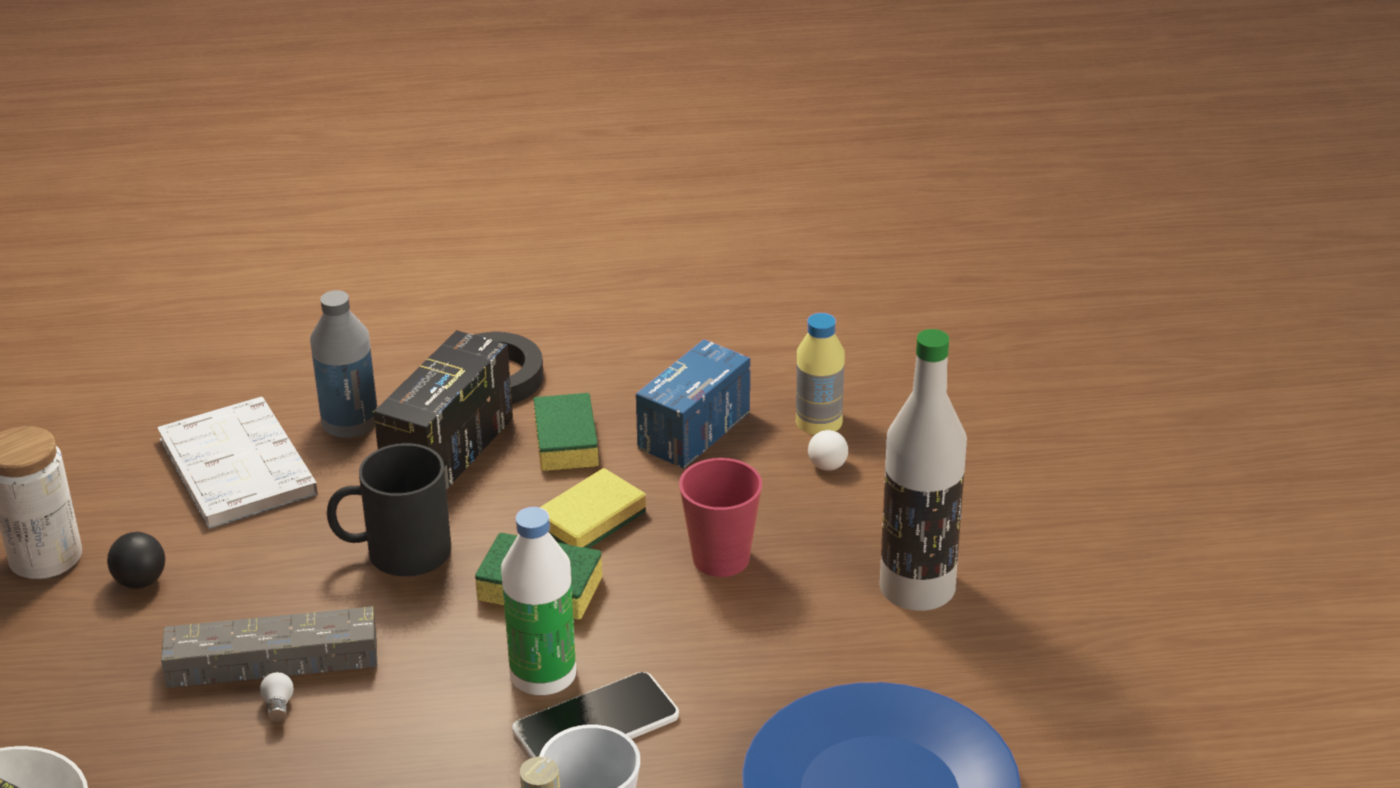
What's the distance from my viewpoint to the jar at pixel x=36, y=505? Reply in plain English.
The depth is 2.20 meters.
How far is point x=584, y=395 from me, looking through this camera? Reply in plain English.
2.45 meters, roughly.
The box at pixel x=451, y=402 — depth? Reply in plain English.
Looks like 2.33 meters.
Let me check the distance from the phone at pixel x=602, y=706 to point x=461, y=645. Reply in plain English.
It comes to 0.17 meters.
From where this photo was taken, how far away is the phone at pixel x=602, y=706? Reply in plain English.
I'd say 2.09 meters.
Looking at this photo, is point x=994, y=5 or point x=880, y=434 farther from where the picture was taken? Reply in plain English.
point x=994, y=5
